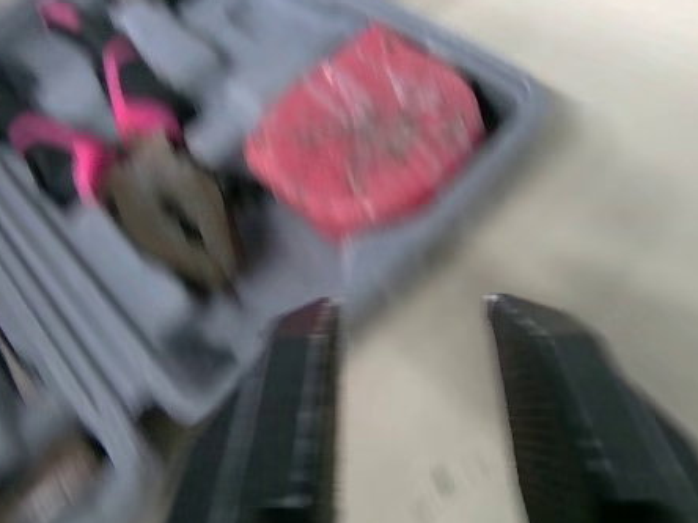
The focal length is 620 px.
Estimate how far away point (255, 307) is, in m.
0.15
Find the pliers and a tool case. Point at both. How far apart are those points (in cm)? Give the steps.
Pliers: pixel (167, 201), depth ≈ 16.6 cm
Tool case: pixel (121, 343), depth ≈ 14.7 cm
Offset across the image ≈ 3.7 cm
Depth offset = 16.6 - 14.7 = 1.9 cm
Straight-line distance = √(offset across the image² + depth offset²) = √(3.7² + 1.9²) = 4.2 cm
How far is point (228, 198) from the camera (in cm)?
16.3
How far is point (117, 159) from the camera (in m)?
0.17
